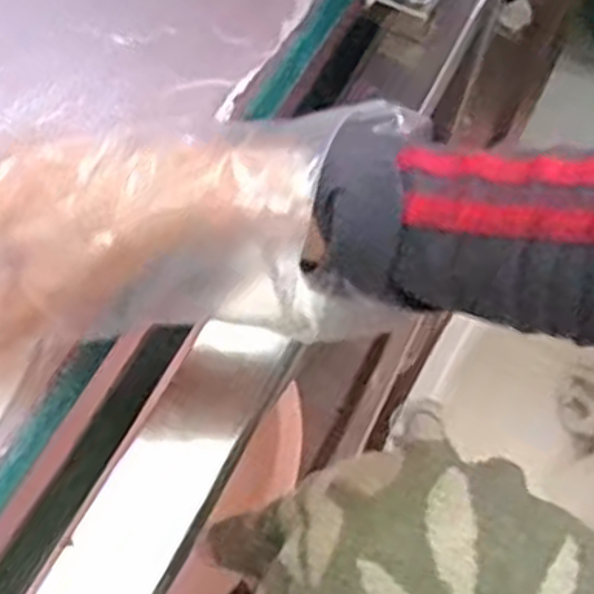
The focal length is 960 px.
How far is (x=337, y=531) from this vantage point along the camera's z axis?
42.3 cm

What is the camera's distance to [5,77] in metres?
0.480

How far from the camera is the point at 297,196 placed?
0.329 m

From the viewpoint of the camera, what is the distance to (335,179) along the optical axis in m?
0.333

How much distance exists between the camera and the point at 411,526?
16.28 inches

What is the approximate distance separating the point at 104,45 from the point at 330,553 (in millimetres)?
279

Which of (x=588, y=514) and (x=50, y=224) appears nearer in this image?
(x=50, y=224)

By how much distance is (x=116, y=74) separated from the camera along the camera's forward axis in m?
0.490

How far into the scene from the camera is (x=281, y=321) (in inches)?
13.72

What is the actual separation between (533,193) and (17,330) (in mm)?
199

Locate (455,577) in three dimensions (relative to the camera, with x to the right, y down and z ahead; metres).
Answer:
(0.064, 0.113, 0.405)

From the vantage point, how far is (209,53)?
0.505 m

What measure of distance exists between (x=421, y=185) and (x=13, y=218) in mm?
147

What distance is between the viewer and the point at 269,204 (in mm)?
329

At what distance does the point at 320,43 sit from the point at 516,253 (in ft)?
0.703

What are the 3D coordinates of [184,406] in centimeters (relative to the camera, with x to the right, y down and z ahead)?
(-5.7, 5.5, 48.9)

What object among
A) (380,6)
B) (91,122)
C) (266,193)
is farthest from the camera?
(380,6)

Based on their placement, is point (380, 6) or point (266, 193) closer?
point (266, 193)

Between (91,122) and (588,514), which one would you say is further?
(588,514)

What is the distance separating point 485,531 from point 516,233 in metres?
0.140

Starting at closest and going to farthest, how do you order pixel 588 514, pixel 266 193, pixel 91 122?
1. pixel 266 193
2. pixel 91 122
3. pixel 588 514

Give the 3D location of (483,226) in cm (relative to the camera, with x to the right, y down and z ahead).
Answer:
(6.6, -2.5, 34.2)
